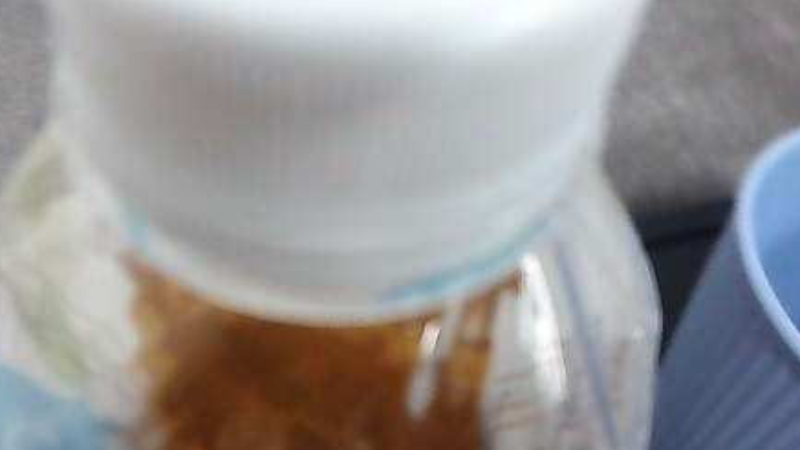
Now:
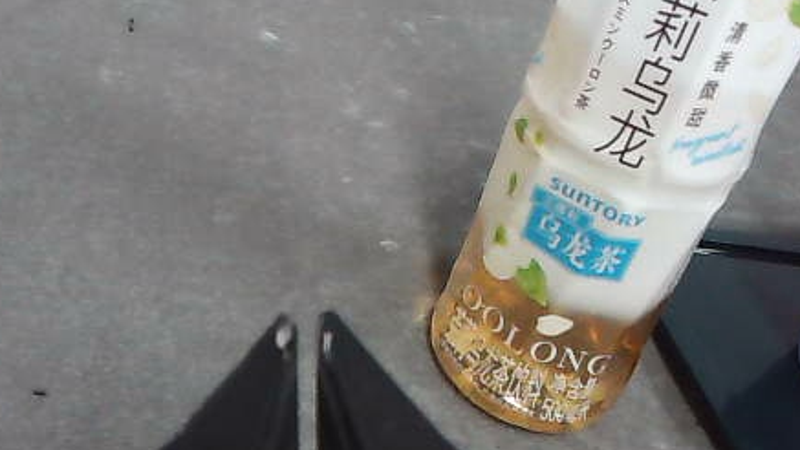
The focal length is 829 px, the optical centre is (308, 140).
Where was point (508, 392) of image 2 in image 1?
out of view
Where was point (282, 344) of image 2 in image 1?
on the gripper
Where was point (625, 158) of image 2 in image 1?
out of view
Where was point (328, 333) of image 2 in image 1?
on the gripper
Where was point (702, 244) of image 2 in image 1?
hidden
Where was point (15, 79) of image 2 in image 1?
out of view
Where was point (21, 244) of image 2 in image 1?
out of view
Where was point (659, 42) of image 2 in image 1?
out of view
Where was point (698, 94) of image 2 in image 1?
out of view
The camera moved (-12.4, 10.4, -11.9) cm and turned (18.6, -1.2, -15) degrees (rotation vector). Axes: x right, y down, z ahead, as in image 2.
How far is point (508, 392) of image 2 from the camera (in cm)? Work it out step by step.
Match in image 1: out of view, so can't triangulate
Estimated depth: about 26.4 cm
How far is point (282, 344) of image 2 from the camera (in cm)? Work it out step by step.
Match in image 1: it moves with the camera, so can't triangulate
Estimated depth: about 10.9 cm
